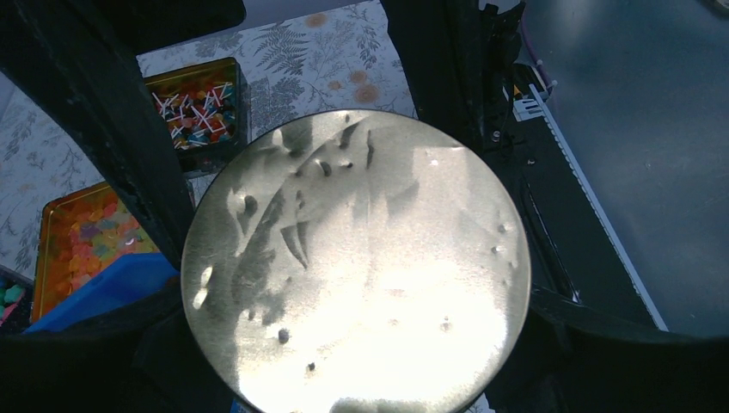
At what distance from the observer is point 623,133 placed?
0.459 metres

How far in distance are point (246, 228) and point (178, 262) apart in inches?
0.81

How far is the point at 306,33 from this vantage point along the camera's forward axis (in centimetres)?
64.8

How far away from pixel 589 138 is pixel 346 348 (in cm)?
49.6

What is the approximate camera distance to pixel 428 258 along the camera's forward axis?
0.085 meters

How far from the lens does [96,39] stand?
0.283 ft

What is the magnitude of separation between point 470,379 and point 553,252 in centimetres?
37.5

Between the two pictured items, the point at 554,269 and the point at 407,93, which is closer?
the point at 554,269

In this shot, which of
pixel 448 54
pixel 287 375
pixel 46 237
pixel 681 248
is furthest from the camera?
pixel 46 237

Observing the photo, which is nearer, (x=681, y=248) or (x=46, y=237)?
(x=681, y=248)

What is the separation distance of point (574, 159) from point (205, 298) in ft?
1.570

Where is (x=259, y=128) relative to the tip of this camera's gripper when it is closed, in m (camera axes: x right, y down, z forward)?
(-0.159, -0.141, 0.405)

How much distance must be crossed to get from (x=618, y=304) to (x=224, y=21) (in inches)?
16.37

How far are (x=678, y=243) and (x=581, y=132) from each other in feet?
0.550

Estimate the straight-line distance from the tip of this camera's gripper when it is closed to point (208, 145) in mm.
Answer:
414

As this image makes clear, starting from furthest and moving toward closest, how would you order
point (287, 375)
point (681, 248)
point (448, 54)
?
point (681, 248)
point (448, 54)
point (287, 375)

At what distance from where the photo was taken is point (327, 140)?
0.327 feet

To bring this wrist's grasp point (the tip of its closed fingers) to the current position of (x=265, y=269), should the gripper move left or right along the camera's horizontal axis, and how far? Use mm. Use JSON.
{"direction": "left", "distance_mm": 21}

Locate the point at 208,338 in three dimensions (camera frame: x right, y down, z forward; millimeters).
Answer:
(-33, 27, 76)

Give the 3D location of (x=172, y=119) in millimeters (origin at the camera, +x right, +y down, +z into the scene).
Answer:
(-298, -140, 563)

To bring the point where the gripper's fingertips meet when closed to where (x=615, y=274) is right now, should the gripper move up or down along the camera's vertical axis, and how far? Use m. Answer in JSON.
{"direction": "down", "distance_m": 0.048}

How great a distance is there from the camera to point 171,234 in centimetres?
8.9

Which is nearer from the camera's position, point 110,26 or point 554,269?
point 110,26

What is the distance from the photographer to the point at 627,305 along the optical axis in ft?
1.195

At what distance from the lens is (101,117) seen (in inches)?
3.00

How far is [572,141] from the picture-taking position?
46.4 centimetres

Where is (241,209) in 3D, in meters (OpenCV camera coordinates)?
(-0.031, 0.000, 0.090)
